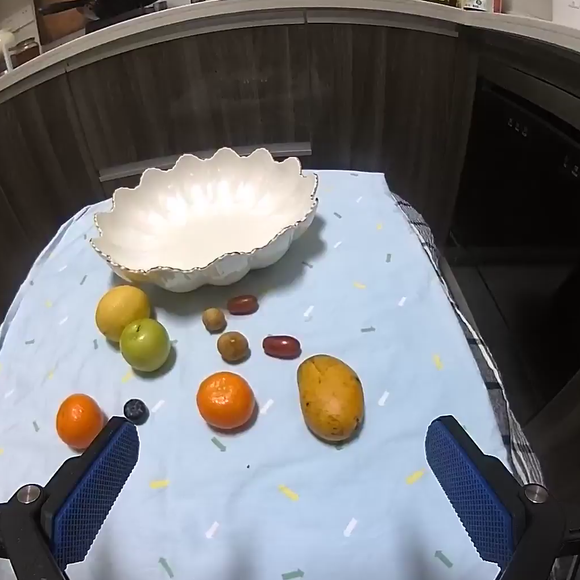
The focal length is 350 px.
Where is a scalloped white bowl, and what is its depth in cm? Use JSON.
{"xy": [205, 221], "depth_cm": 47.1}
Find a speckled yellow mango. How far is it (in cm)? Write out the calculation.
Position in the image: (331, 396)
Endpoints: (299, 401), (363, 394)
Size in the image = sqrt((363 - 299)^2 + (401 - 394)^2) = 64 px
Physical size: about 4.7 cm
Depth = focal length * physical size / size in the image = 350 * 4.7 / 64 = 25.7 cm
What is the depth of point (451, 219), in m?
0.90
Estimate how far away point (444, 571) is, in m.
0.17
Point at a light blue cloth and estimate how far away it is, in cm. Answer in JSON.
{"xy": [360, 516], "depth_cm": 21.3}
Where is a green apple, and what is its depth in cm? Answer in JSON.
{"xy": [145, 344], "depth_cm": 28.9}
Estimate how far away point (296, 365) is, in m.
0.31
